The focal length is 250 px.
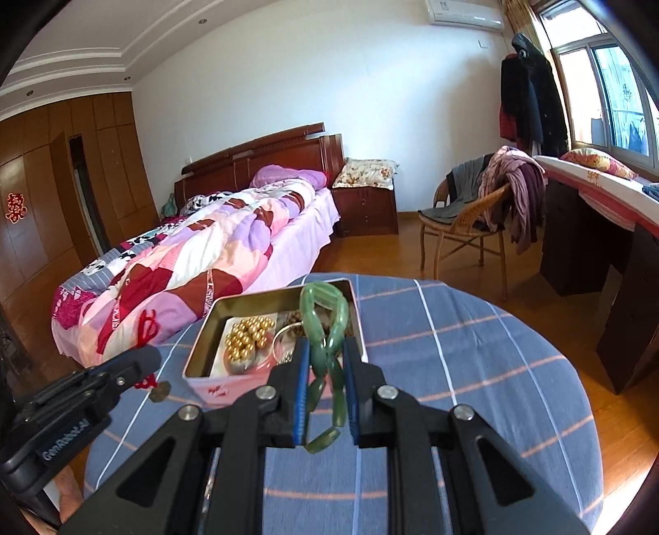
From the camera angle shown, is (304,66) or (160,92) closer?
(304,66)

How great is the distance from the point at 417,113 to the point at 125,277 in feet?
8.180

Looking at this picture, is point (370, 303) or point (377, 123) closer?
point (370, 303)

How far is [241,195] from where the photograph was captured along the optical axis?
70.64 inches

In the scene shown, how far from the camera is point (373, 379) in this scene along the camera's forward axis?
82 millimetres

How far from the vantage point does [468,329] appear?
26.1 cm

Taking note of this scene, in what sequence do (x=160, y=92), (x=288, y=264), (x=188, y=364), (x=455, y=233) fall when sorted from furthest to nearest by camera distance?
(x=160, y=92)
(x=288, y=264)
(x=455, y=233)
(x=188, y=364)

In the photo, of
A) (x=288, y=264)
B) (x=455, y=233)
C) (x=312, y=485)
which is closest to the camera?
(x=312, y=485)

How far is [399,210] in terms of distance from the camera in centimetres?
236.6

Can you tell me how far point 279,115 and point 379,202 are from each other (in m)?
1.349

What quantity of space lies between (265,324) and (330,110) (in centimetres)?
237.5

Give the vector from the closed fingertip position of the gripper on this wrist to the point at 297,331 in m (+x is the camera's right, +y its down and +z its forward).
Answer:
(-0.032, 0.029, 0.189)

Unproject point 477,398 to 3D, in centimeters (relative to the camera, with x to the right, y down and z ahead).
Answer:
(14.8, 11.1, 18.7)

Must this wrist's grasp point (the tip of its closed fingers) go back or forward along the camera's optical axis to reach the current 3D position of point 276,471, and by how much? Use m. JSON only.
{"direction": "forward", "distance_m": 0.043}

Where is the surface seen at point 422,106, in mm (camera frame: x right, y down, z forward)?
(929, -1605, 1781)

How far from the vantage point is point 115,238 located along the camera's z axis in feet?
7.670

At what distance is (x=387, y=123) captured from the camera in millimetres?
1951

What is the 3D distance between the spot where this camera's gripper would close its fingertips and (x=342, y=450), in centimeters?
12.5

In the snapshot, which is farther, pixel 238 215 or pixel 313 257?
pixel 313 257

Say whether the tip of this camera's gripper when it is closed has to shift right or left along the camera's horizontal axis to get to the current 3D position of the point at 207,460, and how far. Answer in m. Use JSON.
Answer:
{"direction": "left", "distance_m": 0.034}

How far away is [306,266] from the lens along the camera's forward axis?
1413 mm

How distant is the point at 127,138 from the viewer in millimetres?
2276

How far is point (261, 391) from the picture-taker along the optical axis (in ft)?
0.243

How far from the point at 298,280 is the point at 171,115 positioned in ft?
10.903

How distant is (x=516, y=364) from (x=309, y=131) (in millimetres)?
2394

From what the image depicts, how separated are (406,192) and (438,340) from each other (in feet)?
7.559

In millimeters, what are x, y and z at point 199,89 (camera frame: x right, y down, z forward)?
(-1415, -2219, 2041)
